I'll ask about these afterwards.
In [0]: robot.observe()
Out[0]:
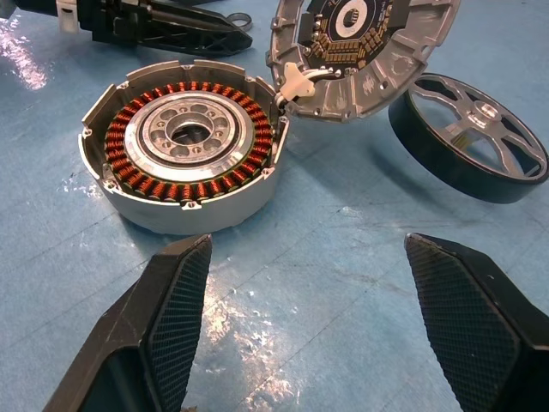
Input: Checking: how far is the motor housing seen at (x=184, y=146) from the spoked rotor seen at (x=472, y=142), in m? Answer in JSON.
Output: {"answer_m": 0.139}
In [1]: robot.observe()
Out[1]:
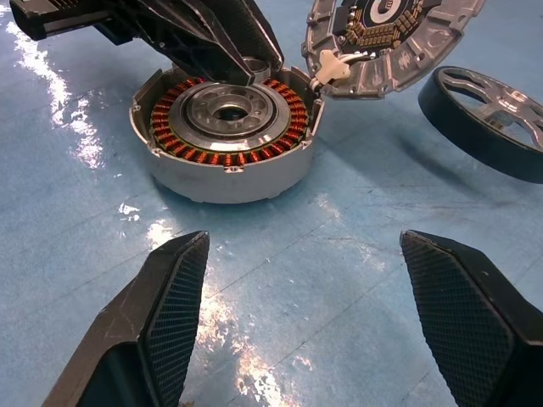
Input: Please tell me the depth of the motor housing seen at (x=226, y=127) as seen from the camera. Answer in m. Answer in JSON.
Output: {"answer_m": 0.162}
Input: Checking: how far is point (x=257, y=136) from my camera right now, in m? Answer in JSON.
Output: {"answer_m": 0.156}
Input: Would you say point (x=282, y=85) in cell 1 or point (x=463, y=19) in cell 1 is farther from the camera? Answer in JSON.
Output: {"answer": "point (x=282, y=85) in cell 1"}
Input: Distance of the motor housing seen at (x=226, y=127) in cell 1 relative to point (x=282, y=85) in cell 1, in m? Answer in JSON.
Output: {"answer_m": 0.048}
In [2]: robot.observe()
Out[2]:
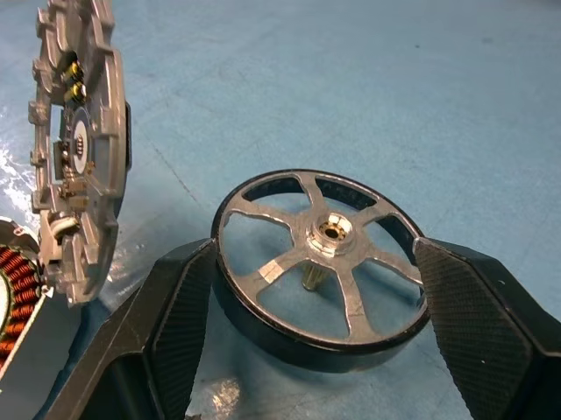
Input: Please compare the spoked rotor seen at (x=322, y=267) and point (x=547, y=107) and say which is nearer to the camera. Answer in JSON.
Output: {"answer": "spoked rotor seen at (x=322, y=267)"}
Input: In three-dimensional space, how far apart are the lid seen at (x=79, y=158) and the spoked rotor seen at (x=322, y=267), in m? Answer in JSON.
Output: {"answer_m": 0.086}
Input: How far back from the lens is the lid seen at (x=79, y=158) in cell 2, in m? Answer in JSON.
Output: {"answer_m": 0.108}
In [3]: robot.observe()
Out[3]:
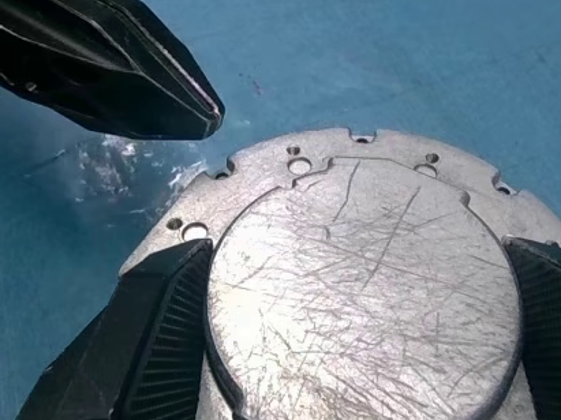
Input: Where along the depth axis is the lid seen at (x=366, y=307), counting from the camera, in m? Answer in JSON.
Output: {"answer_m": 0.090}
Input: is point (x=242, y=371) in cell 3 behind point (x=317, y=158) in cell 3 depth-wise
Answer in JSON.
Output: {"answer": false}
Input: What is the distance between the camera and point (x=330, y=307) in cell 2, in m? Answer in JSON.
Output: {"answer_m": 0.141}
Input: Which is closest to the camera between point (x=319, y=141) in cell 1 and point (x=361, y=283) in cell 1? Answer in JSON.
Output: {"answer": "point (x=361, y=283) in cell 1"}
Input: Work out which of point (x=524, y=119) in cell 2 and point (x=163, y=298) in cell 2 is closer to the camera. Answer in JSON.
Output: {"answer": "point (x=163, y=298) in cell 2"}
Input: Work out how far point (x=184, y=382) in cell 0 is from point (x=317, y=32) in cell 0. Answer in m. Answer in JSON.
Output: {"answer_m": 0.152}
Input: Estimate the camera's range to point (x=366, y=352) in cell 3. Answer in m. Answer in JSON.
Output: {"answer_m": 0.085}
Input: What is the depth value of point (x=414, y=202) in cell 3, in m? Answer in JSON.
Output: {"answer_m": 0.103}
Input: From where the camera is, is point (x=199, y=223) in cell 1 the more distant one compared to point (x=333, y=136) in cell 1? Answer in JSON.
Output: {"answer": false}
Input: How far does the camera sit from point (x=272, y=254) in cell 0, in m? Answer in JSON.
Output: {"answer_m": 0.158}
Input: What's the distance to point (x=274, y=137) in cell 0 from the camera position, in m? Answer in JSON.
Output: {"answer_m": 0.171}
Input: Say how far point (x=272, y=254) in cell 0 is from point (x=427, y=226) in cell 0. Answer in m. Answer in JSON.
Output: {"answer_m": 0.080}
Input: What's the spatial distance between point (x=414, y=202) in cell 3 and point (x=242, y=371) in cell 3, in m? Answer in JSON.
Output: {"answer_m": 0.045}
